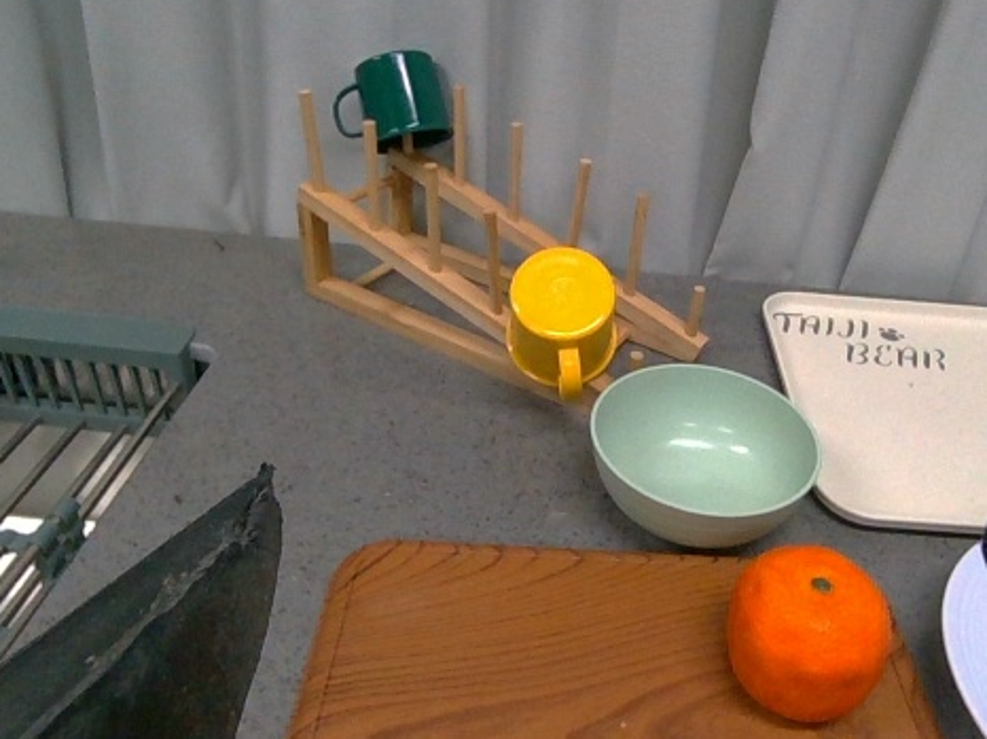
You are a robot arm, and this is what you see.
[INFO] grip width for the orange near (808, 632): 3 in
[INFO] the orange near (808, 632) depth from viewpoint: 14 in
